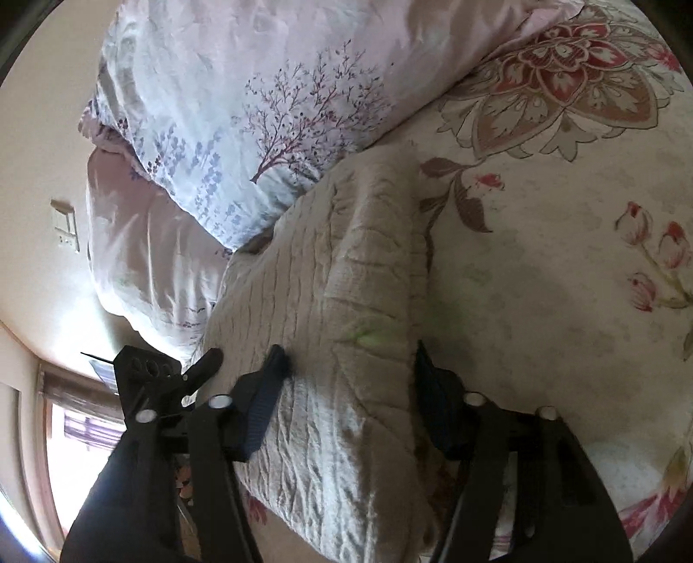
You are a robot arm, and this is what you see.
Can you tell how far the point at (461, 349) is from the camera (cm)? Looks like 10.2 cm.
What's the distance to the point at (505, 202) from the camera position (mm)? About 101 mm from the camera.
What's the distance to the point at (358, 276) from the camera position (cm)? It's roughly 10.4 cm from the lens.
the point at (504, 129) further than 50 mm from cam yes
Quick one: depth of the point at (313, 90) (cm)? Its depth is about 14.1 cm.
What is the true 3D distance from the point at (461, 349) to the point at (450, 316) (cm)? That's roughly 1.6 cm.
